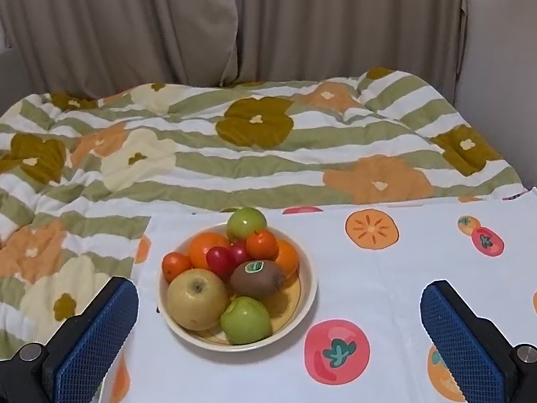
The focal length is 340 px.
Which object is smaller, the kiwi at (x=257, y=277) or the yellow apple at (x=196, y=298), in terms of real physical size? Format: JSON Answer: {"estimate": "kiwi"}
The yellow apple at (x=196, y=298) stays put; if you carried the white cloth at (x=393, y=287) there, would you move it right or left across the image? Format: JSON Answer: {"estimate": "left"}
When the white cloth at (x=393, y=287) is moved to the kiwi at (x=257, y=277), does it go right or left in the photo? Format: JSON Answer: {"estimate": "left"}
